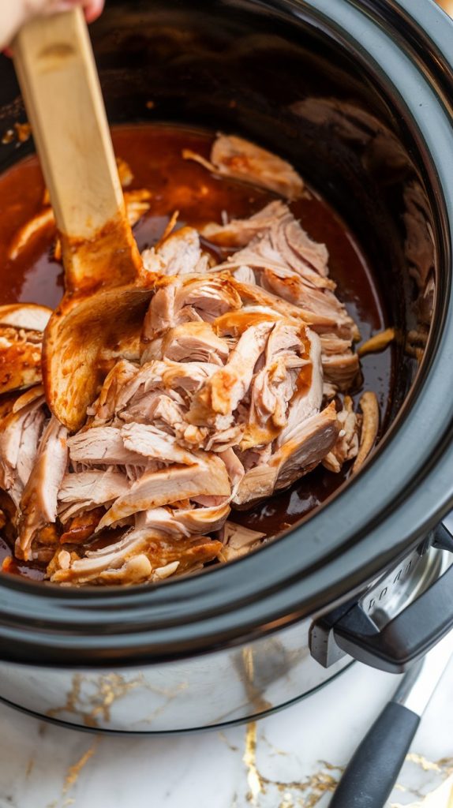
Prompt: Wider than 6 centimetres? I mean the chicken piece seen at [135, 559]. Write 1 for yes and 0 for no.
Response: 0

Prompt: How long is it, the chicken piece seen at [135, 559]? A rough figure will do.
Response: around 8 centimetres

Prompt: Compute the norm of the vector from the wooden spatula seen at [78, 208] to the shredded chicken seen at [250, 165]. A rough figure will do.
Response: around 20 centimetres

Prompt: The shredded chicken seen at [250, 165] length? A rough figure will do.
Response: around 8 centimetres

